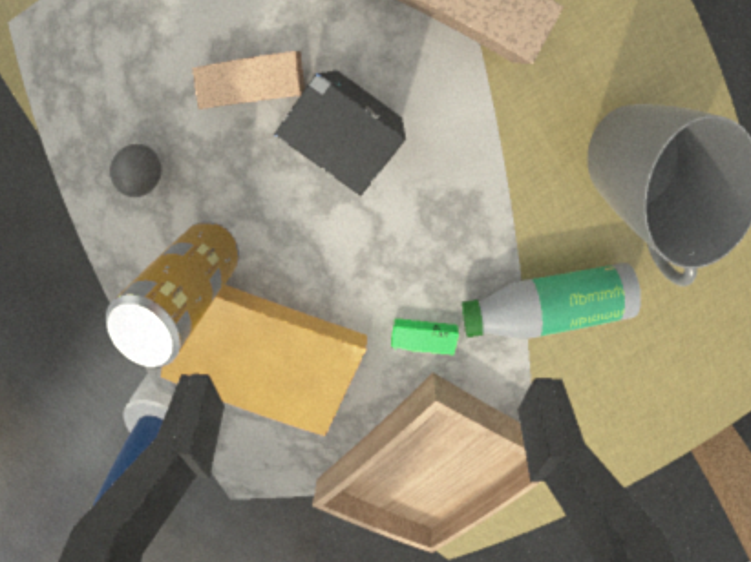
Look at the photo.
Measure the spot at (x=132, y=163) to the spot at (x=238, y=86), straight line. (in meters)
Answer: 0.10
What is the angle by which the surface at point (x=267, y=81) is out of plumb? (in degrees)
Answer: 90
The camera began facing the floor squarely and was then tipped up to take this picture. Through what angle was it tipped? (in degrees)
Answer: 27
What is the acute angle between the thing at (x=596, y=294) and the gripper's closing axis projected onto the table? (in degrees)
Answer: 11
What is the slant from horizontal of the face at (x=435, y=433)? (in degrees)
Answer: 0
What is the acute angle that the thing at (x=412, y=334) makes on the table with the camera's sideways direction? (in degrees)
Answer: 6
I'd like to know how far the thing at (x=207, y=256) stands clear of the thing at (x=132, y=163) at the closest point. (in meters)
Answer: 0.04
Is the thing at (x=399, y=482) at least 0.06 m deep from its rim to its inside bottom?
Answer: no
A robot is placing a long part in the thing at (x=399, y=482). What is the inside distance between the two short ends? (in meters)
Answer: 0.19
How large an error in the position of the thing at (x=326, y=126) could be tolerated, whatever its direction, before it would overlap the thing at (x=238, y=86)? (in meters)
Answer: 0.01
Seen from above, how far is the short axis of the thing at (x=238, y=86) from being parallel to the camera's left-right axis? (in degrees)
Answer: 82
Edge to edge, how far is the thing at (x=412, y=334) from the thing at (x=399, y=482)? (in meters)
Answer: 0.03
